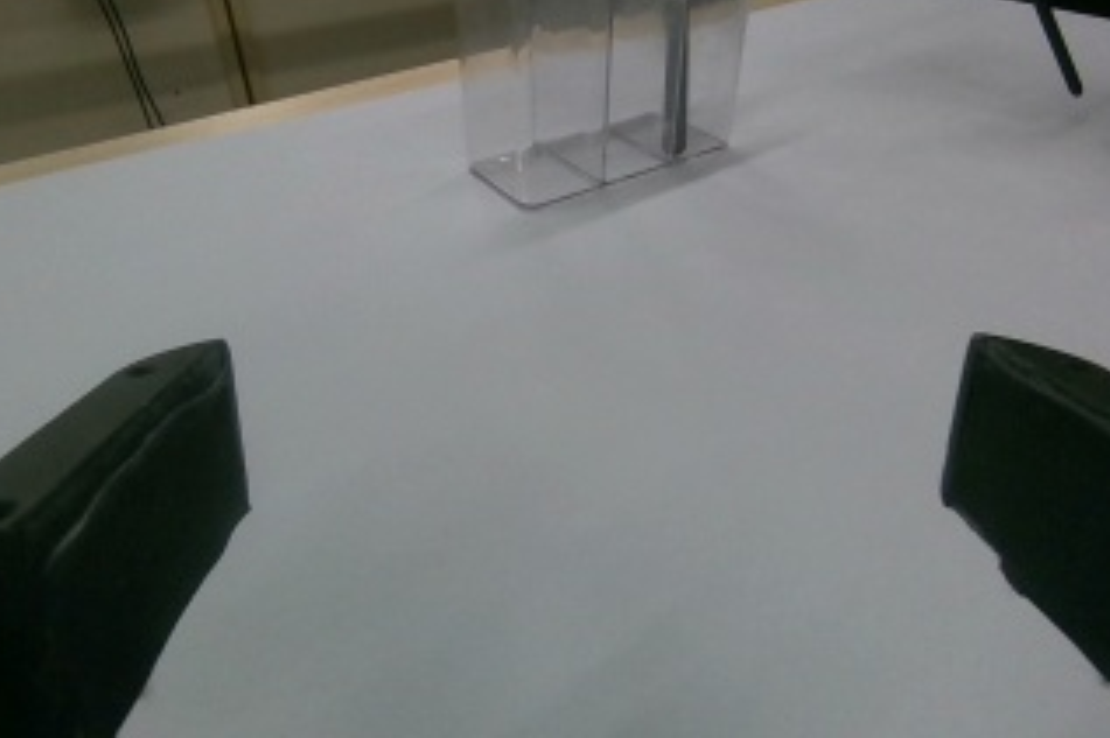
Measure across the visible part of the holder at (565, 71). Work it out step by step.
Physical span ≈ 13.3 cm
Opposite edges: (462, 86), (746, 21)
Span in the image = √((746 - 462)² + (86 - 21)²) = 291 px
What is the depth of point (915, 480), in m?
0.212
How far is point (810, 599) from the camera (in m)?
0.184
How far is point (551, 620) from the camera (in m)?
0.181
